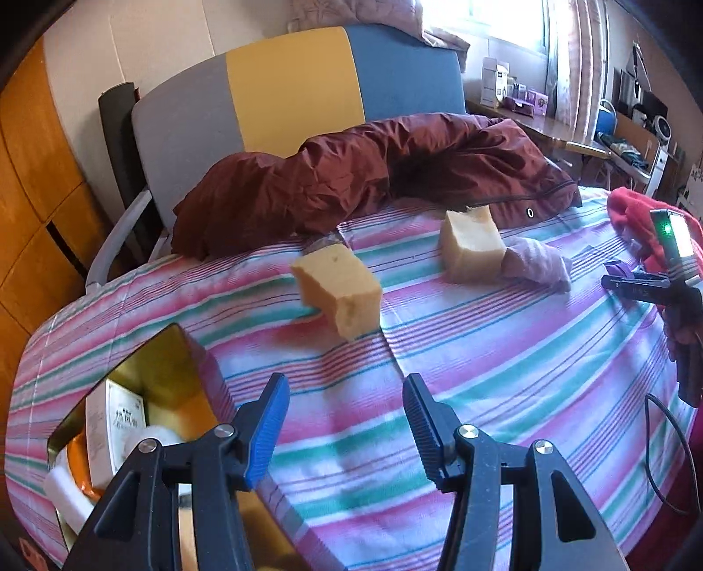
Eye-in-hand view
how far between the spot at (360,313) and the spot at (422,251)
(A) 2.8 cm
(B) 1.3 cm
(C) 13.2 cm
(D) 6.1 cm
C
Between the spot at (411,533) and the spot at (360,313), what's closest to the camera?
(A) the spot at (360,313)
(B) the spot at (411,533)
B
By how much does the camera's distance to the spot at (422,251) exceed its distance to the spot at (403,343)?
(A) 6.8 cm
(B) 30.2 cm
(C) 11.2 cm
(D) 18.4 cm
A
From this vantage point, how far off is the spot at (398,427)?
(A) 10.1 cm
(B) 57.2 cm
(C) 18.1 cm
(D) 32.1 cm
C
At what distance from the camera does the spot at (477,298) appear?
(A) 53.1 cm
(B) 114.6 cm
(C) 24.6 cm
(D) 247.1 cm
C
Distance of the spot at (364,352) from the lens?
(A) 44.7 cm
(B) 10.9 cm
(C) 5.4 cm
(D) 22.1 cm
D
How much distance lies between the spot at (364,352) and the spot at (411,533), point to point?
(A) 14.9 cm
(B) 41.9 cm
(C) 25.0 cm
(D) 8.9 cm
A
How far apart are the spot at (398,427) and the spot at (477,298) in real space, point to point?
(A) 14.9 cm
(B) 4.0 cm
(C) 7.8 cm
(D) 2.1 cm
A
